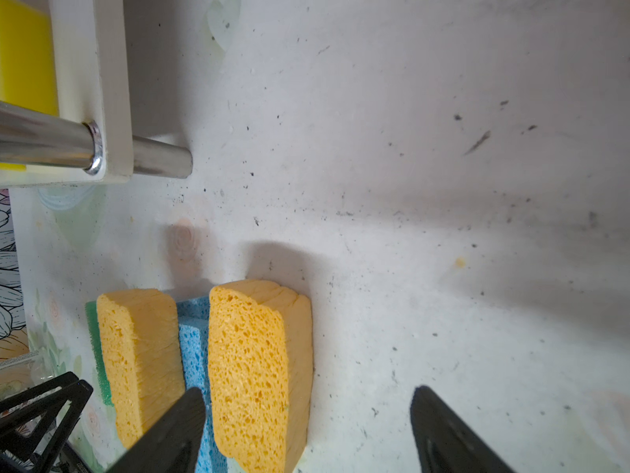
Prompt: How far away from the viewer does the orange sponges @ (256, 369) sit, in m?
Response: about 0.153 m

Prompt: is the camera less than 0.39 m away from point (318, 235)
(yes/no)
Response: yes

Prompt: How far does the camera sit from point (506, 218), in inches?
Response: about 4.6 in

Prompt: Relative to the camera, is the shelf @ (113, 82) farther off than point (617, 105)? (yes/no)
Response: yes

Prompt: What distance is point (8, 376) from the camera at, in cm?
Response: about 43.5 cm

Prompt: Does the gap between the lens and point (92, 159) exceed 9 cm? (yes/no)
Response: yes

